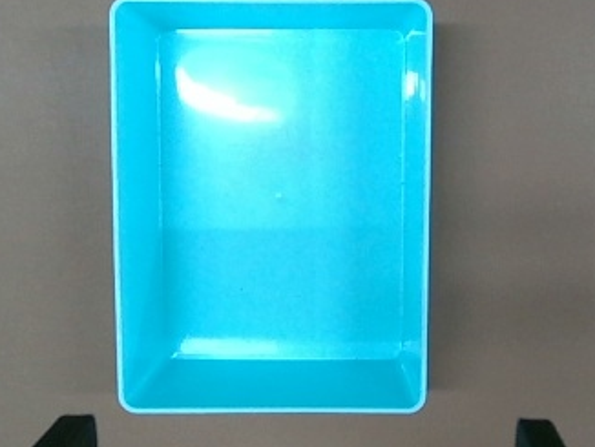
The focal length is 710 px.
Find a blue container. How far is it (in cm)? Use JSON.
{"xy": [274, 115], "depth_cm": 63.4}
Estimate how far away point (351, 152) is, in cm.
63.9
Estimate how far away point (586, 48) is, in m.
0.634
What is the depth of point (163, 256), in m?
0.640
